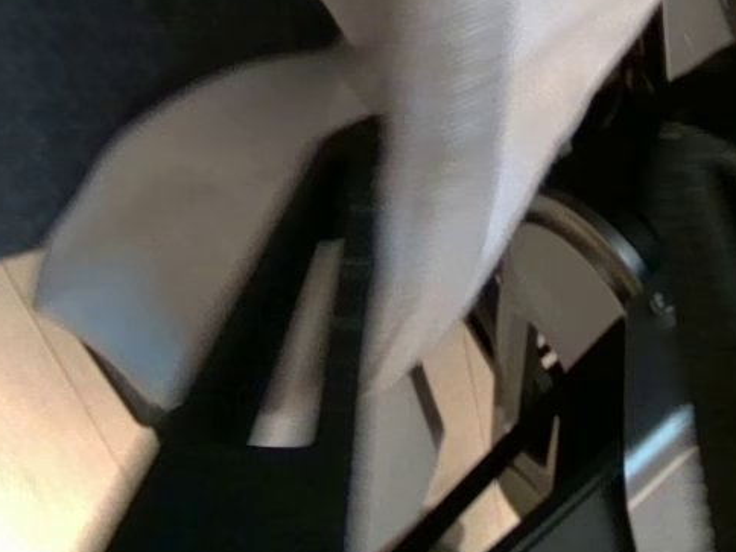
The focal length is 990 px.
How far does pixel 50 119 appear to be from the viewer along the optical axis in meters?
0.154

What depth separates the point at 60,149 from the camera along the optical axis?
0.160 meters

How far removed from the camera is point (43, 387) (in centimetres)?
91.9

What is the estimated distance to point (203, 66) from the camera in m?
0.163

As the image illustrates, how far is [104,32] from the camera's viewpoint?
0.148m

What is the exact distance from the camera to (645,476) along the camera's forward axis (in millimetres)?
357
